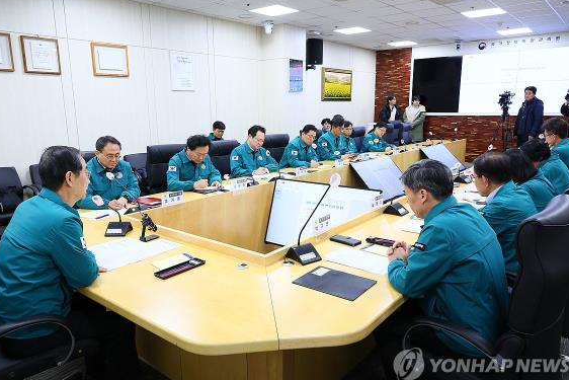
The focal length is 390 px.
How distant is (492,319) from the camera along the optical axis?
4.39ft

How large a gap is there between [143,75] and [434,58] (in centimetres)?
700

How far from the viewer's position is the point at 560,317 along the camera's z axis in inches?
48.8

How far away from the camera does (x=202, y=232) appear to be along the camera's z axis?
261 cm

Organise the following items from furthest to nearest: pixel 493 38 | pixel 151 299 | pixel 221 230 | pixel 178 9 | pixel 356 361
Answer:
pixel 493 38 > pixel 178 9 > pixel 221 230 > pixel 356 361 > pixel 151 299

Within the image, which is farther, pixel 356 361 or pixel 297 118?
pixel 297 118

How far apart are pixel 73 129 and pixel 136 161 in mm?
792

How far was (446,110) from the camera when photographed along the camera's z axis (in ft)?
30.7

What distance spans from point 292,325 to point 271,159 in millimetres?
3466

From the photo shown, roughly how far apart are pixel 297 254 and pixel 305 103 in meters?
5.90

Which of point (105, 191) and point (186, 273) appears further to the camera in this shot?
point (105, 191)

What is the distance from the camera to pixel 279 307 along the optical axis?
4.25 feet

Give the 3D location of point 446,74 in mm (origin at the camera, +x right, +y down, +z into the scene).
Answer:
(3787, -2690, 9141)

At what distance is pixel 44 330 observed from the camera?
1.41 metres

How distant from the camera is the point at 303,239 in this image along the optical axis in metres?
1.93

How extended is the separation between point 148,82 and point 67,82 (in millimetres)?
1047

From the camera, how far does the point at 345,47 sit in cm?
883

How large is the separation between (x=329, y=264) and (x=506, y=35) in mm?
8578

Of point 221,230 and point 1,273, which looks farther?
point 221,230

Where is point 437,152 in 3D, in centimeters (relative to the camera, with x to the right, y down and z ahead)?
(207, -51, 529)

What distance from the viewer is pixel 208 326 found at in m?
1.17

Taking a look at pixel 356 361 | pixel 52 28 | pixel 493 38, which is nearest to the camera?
pixel 356 361

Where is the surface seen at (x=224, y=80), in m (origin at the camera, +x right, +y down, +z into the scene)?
(-0.96, -1.73, 6.16)
